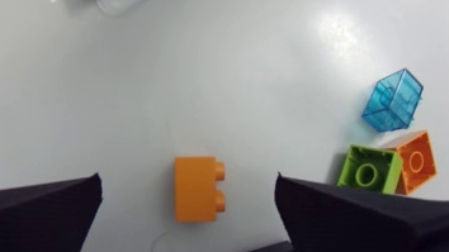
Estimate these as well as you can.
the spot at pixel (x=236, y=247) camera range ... 16 centimetres.
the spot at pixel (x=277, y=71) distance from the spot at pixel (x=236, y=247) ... 11 centimetres.
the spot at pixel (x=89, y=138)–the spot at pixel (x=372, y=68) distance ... 19 centimetres.
